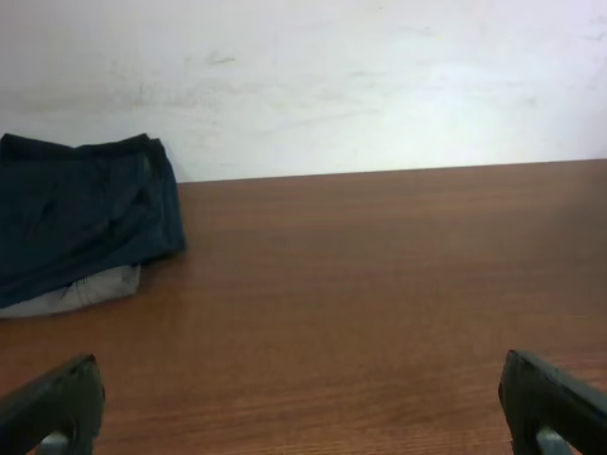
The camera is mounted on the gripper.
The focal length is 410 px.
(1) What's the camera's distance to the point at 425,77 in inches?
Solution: ~22.7 inches
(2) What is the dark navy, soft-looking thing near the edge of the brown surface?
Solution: It is a piece of folded dark fabric, possibly a garment.
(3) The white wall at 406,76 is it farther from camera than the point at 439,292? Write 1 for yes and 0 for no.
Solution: 1
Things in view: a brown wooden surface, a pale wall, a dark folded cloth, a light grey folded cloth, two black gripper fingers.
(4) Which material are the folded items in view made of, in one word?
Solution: Fabric
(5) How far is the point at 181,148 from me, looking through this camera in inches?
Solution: ~23.6 inches
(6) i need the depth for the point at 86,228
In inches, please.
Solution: ~16.2 inches
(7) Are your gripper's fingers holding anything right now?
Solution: No, there is nothing between your gripper's fingers.
